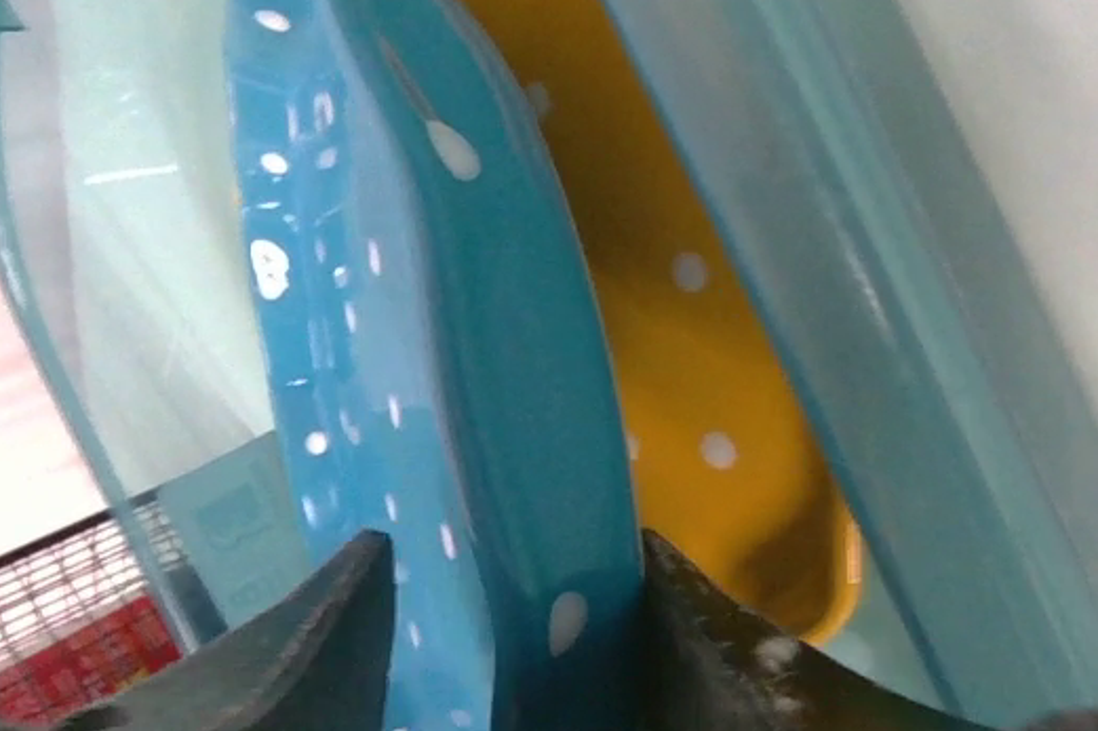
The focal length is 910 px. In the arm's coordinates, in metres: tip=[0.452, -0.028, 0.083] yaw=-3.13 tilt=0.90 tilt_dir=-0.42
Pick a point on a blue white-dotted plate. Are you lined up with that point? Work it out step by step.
Blue white-dotted plate: at (412, 314)
Going straight down, the gripper lands at: (711, 437)
Error right in the image ≈ 0.003 m
Error up in the image ≈ 0.047 m
Image right, in the arm's axes = (cos(yaw), sin(yaw)) = (cos(-3.13), sin(-3.13)) = (-1.000, -0.012)
Image up, in the arm's axes = (-sin(yaw), cos(yaw)) = (0.012, -1.000)
Move = error right * image right + error up * image up = 0.003 * (-1.000, -0.012) + 0.047 * (0.012, -1.000) = (-0.002, -0.047) m
Goal = tip + move = (0.452, -0.028) + (-0.002, -0.047) = (0.450, -0.075) m
Length of the move = sqrt((-0.002)^2 + (-0.047)^2) = 0.047 m
Lined up (within 0.02 m)? 0.047 >= 0.02, so no
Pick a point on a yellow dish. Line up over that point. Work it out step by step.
Yellow dish: at (685, 357)
Going straight down, the gripper lands at: (711, 437)
Error right in the image ≈ -0.008 m
Error up in the image ≈ 0.014 m
Image right, in the arm's axes = (cos(yaw), sin(yaw)) = (cos(-3.13), sin(-3.13)) = (-1.000, -0.012)
Image up, in the arm's axes = (-sin(yaw), cos(yaw)) = (0.012, -1.000)
Move = error right * image right + error up * image up = -0.008 * (-1.000, -0.012) + 0.014 * (0.012, -1.000) = (0.008, -0.014) m
Goal = tip + move = (0.452, -0.028) + (0.008, -0.014) = (0.460, -0.042) m
Length of the move = sqrt(0.008^2 + (-0.014)^2) = 0.016 m
Lined up already (within 0.02 m)? 0.016 < 0.02, so yes
